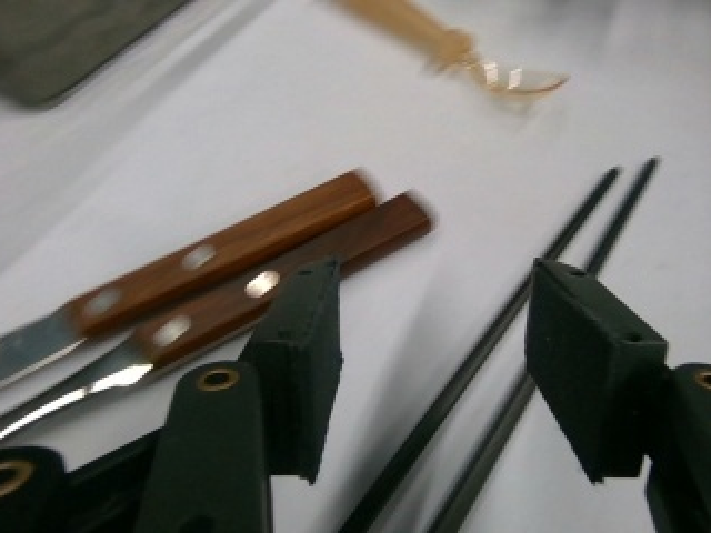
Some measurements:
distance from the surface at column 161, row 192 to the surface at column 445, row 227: 9.8 cm.
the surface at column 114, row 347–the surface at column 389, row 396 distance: 7.4 cm.
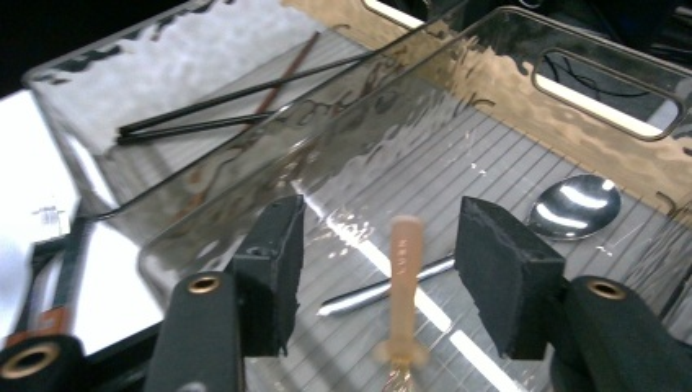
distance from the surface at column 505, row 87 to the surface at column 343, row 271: 17.9 cm.
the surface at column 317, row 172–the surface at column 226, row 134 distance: 12.7 cm.
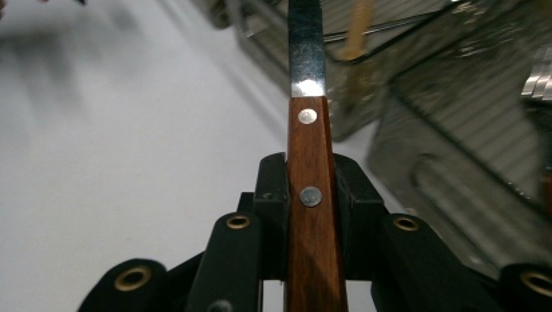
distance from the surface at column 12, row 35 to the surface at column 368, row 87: 40.4 cm.
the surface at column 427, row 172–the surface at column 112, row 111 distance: 25.0 cm.
